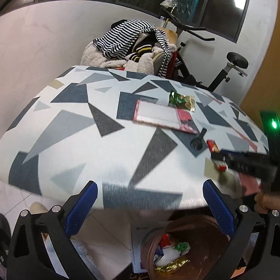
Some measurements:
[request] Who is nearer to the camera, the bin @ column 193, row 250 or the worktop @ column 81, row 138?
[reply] That would be the worktop.
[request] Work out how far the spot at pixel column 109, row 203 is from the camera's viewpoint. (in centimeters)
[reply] The depth is 16cm.
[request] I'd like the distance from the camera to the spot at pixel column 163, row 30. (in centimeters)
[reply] It's 73cm away.
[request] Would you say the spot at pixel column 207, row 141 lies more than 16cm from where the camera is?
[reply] Yes.
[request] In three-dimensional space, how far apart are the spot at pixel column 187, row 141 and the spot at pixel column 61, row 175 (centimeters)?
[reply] Approximately 25cm.
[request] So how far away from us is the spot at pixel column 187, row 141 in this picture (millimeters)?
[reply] Somewhere near 276mm.
